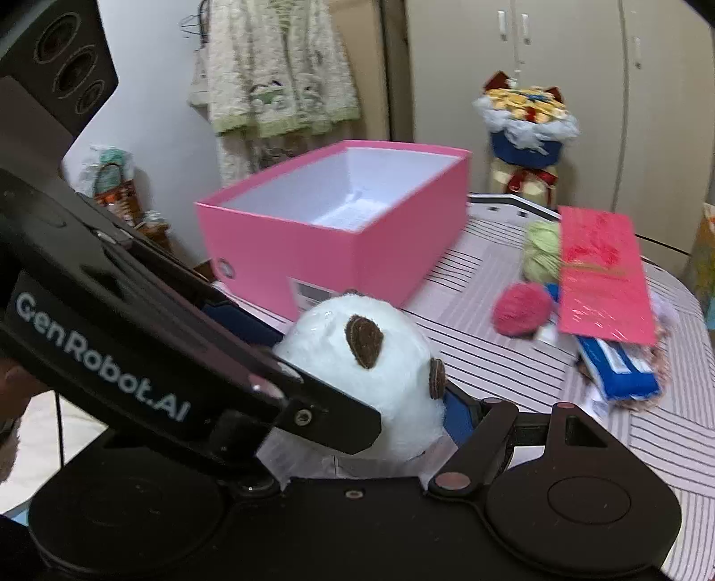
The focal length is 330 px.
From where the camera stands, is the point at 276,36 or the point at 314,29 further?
the point at 314,29

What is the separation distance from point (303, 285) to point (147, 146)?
4.718 ft

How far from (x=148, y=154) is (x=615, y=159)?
1794 millimetres

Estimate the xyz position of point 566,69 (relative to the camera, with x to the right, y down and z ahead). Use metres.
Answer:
(0.617, -0.698, 0.623)

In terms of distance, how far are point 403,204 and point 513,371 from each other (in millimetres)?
165

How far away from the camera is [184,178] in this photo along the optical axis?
4.482ft

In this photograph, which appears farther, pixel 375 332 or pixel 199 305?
pixel 199 305

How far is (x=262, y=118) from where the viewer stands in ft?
3.003

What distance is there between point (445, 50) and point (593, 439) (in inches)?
44.70

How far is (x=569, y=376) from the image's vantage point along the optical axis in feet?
0.786

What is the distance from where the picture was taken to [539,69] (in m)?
0.670

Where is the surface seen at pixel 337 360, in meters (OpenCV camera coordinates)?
(-0.005, 0.017, 0.112)

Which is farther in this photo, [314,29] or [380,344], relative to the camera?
[314,29]

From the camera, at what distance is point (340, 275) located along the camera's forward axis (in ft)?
0.780

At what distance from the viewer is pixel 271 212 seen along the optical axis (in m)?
0.403

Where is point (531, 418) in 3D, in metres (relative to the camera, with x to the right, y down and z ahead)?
(0.054, 0.033, 0.088)

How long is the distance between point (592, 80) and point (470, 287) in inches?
34.81

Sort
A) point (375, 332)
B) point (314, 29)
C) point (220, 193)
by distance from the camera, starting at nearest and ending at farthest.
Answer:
point (375, 332), point (220, 193), point (314, 29)

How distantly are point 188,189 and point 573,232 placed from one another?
1.614 meters

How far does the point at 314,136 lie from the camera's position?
46.12 inches

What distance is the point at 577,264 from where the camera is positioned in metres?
0.248

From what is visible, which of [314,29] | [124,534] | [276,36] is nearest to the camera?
[124,534]

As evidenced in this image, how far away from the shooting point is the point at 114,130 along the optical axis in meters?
0.989
